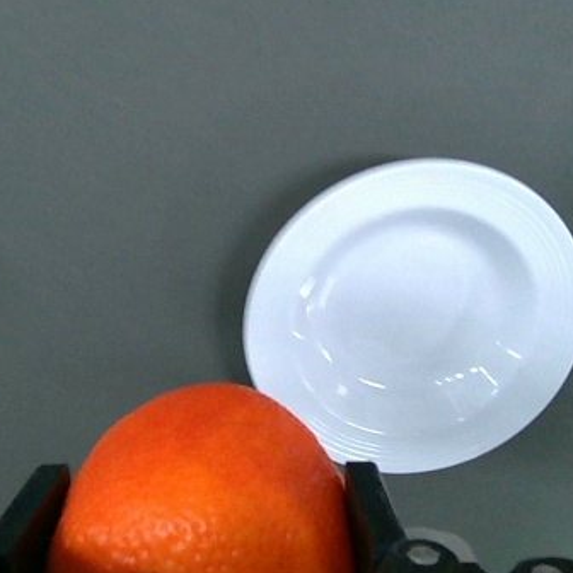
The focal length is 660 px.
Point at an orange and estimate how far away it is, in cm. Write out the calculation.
Pixel: (202, 551)
Edges: (58, 527), (347, 527)
Size in pixels = 347 − 58 = 289 px
Physical size ≈ 6.0 cm
Depth = focal length × physical size ÷ size in pixels = 660 × 6.0 ÷ 289 = 13.7 cm
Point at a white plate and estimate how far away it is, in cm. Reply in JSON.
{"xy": [418, 300], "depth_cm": 44.6}
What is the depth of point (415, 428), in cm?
46.7
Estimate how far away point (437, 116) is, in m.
0.410
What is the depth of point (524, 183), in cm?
42.8
